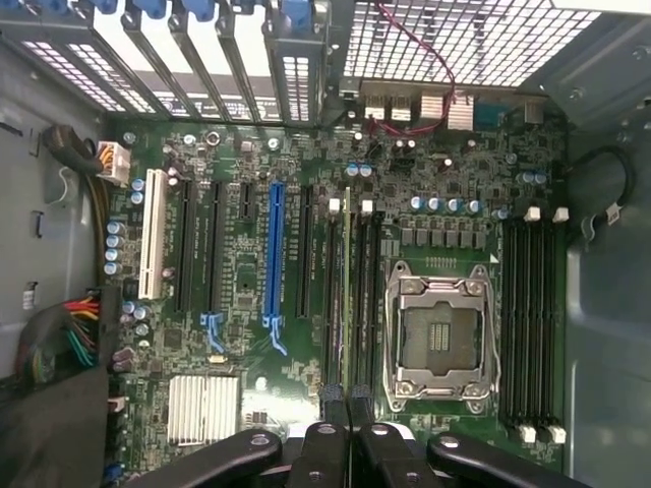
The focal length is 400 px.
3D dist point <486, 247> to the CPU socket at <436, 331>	0.07 metres.
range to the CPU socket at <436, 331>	0.28 metres.
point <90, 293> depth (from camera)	0.25 metres.
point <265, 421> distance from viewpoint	0.27 metres.
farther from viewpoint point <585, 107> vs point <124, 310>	Point <124, 310>.
